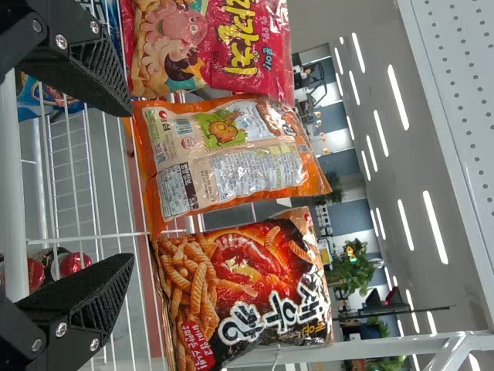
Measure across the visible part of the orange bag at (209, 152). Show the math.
Physical span ≈ 21.6 cm
Edges: (142, 170), (302, 128)
Apparent span = sqrt((302 - 142)^2 + (170 - 128)^2) = 165 px
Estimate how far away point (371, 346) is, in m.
0.357
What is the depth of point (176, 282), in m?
0.324
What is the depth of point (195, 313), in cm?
31.2
